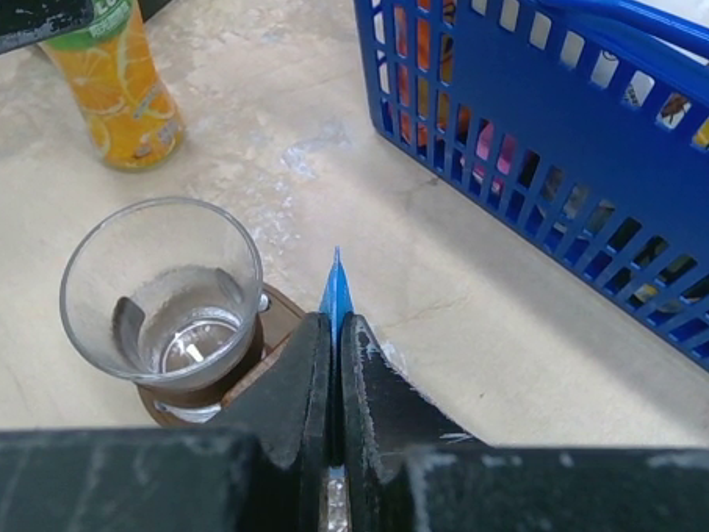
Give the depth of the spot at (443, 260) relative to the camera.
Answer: 40.7cm
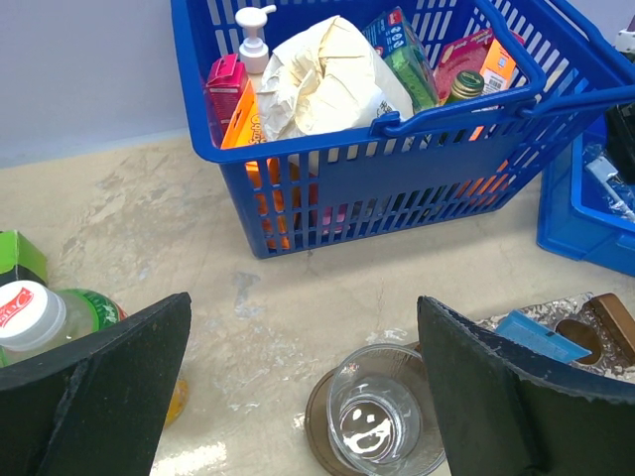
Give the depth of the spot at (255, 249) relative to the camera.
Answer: 41.7cm
